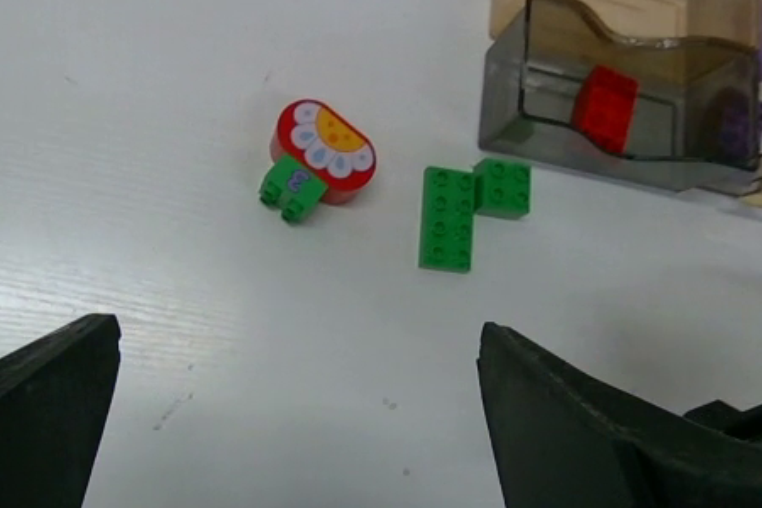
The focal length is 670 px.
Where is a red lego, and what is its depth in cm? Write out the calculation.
Location: (605, 100)
Edge pixels: (577, 102), (633, 115)
Size in pixels = sqrt((633 - 577)^2 + (115 - 102)^2) = 57 px
Physical size: about 3.7 cm
Depth = focal length * physical size / size in pixels = 670 * 3.7 / 57 = 43.5 cm
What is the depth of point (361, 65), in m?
0.427
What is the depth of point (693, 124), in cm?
46.0
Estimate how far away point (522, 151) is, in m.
0.427
